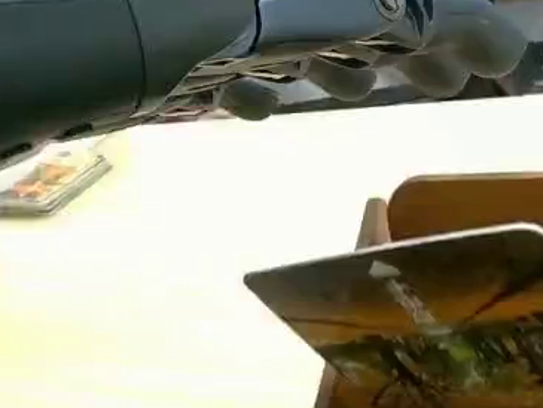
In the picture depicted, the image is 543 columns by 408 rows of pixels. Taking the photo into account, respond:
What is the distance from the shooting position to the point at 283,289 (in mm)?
109

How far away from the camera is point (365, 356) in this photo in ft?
0.384

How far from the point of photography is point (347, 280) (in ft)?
0.333

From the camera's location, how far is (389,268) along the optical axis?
3.78 inches

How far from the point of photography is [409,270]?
0.094 m

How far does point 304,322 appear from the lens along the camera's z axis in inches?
4.51

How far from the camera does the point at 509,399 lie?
4.42 inches
